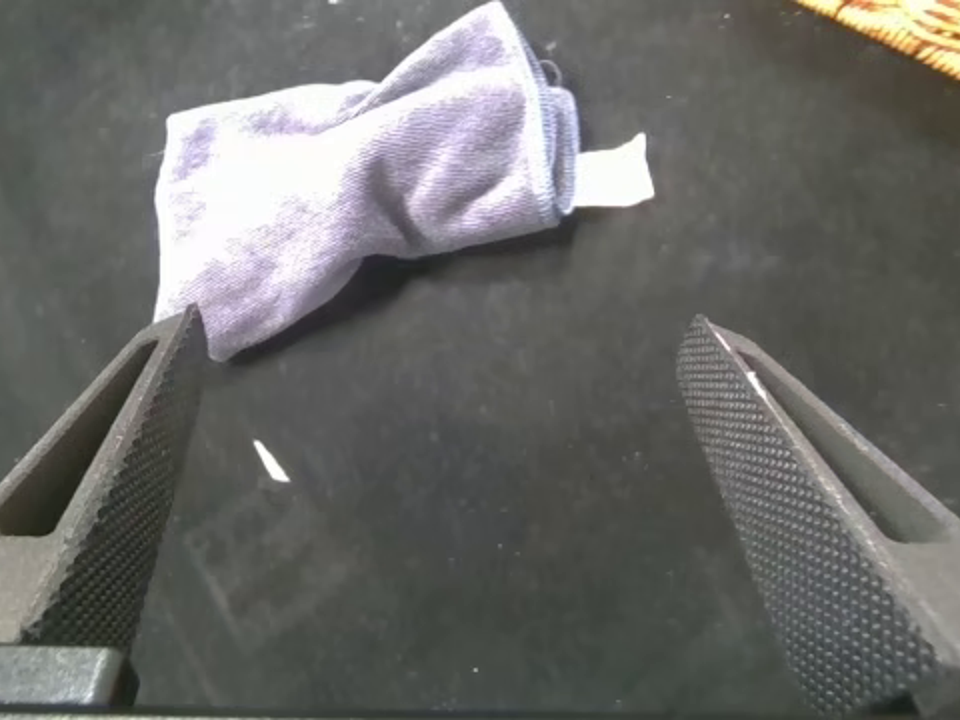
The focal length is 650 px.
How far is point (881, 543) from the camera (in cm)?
7.5
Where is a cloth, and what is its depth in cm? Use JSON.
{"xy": [357, 171], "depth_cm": 23.1}
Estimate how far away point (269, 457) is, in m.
0.246
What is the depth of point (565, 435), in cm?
22.0
